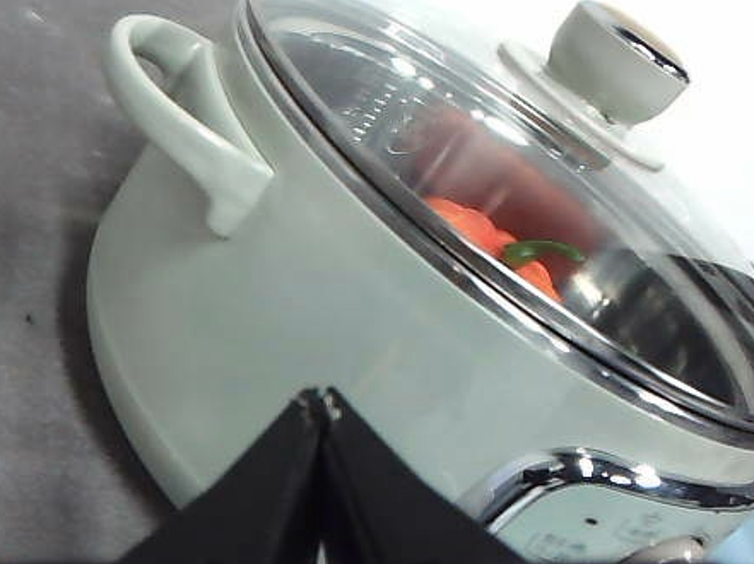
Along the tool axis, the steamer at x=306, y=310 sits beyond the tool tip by 6.6 cm.
